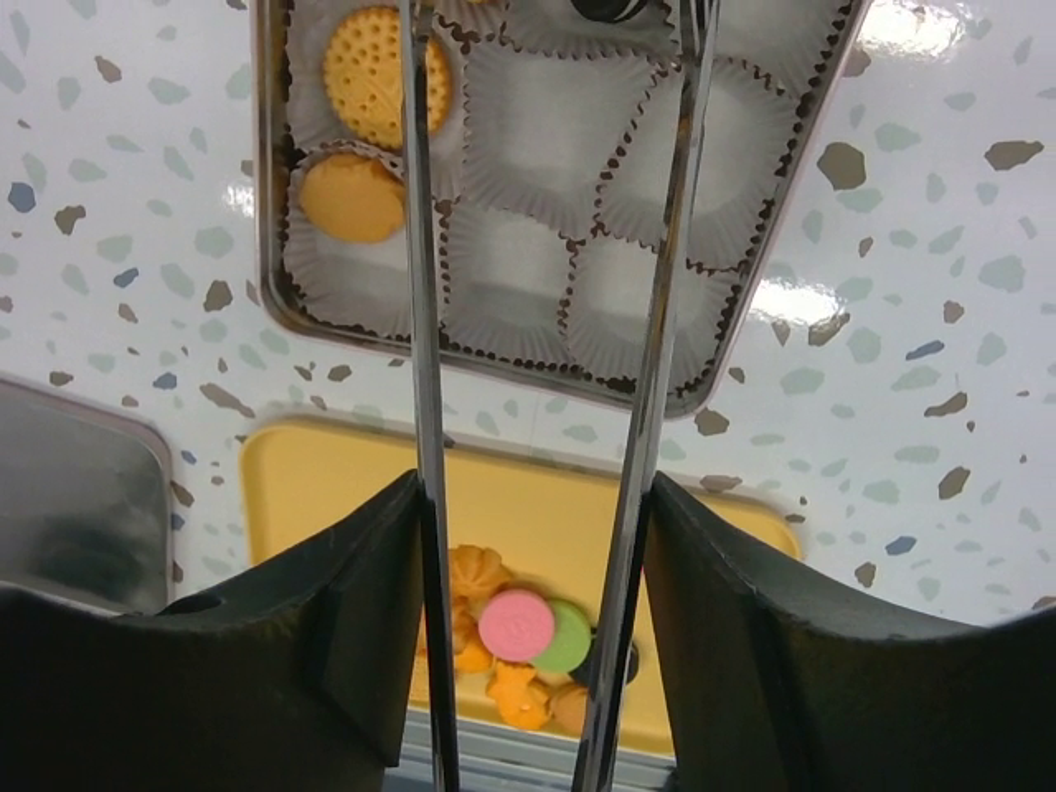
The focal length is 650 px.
Query: What are the camera-frame x, y, z coordinates of the orange cookie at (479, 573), in centimeters? The axes are x right, y up, z backward.
Result: [-3.6, -9.6, -37.5]
